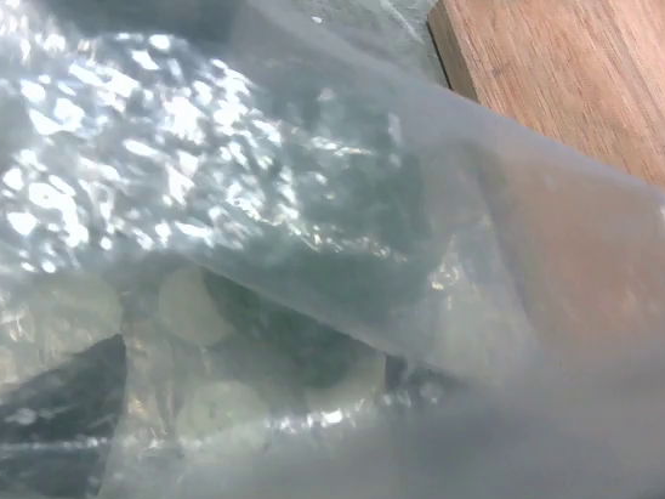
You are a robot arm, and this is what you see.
> Q: how far are the fingertips from the wooden board at pixel <638, 78>?
9.1 in.
